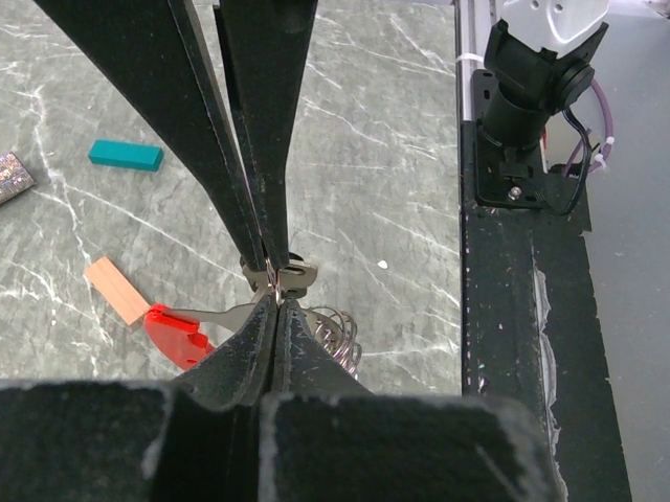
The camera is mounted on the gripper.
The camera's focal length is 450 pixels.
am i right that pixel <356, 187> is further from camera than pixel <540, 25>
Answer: Yes
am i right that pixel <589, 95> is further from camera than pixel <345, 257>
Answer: Yes
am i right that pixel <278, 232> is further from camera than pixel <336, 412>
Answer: Yes
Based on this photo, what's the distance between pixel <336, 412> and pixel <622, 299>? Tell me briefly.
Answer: 47.3 cm or so.
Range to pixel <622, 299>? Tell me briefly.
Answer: 42.7 cm from the camera.
